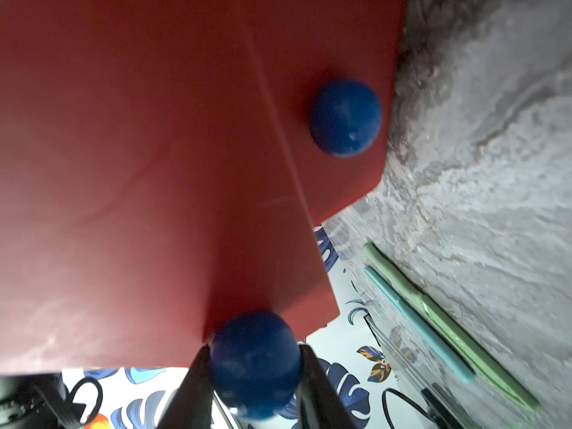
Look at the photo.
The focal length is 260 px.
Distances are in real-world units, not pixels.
**What is the distance between the spot at pixel (377, 343) and the spot at pixel (509, 135), measured point to point?**
approx. 626 mm

**What is the distance between the spot at pixel (426, 415) and the spot at pixel (403, 351), measured point to point?**
approx. 81 mm

**What is the distance between the spot at pixel (369, 289) and the spot at pixel (354, 275), measured point to point?**
approx. 57 mm

**Check if the spot at pixel (509, 135) is closer to camera than the spot at pixel (403, 351). Yes or no?**
yes

**Need the farther of the spot at pixel (426, 415) and the spot at pixel (493, 100) from the camera.**
the spot at pixel (426, 415)

**Which object, the spot at pixel (377, 343) or the spot at pixel (369, 289), has more distance to the camera?**
the spot at pixel (377, 343)

**is the spot at pixel (354, 275) closer than 710 mm to the camera
Yes or no?**
yes

